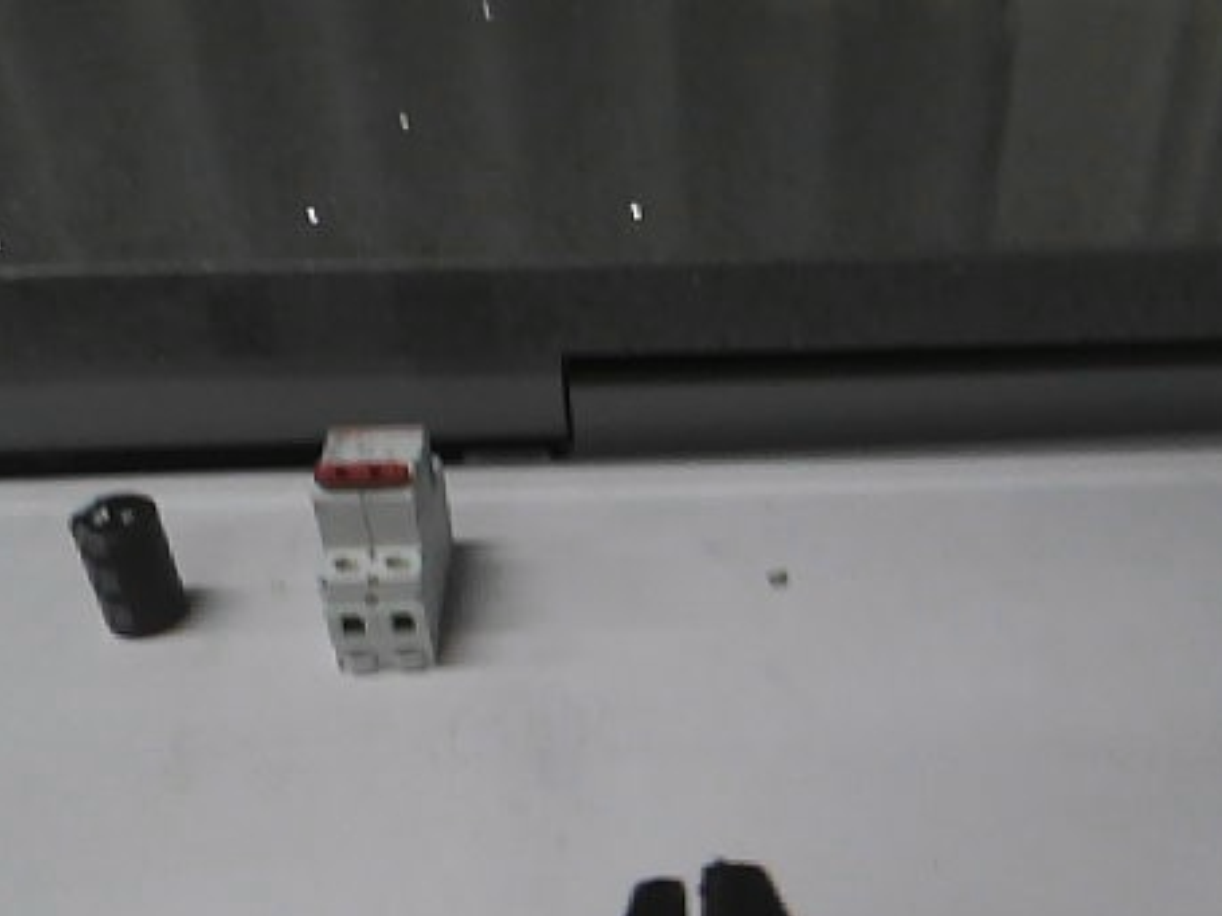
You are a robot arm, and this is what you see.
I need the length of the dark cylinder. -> 52 mm.
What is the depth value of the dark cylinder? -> 471 mm.
